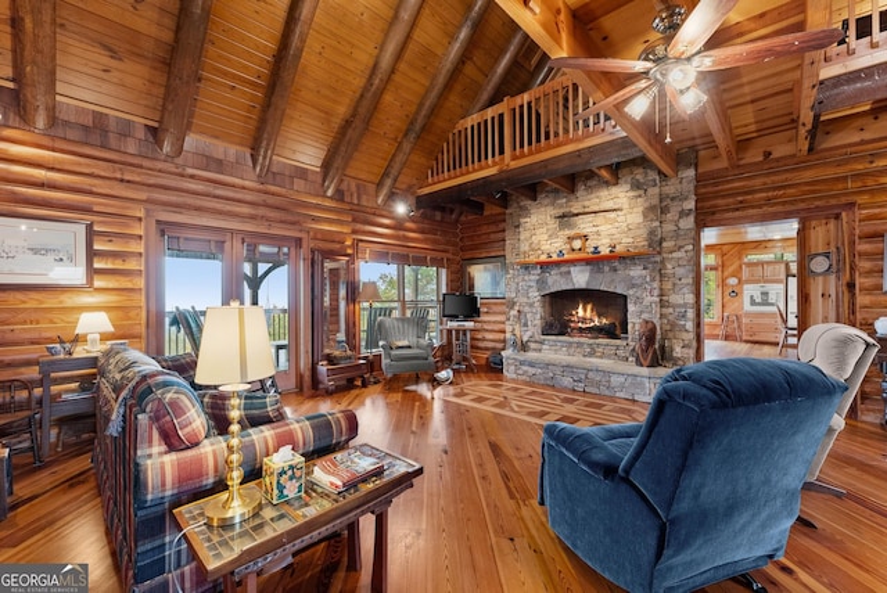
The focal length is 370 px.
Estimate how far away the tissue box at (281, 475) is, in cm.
144.5
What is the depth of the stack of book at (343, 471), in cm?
158.8
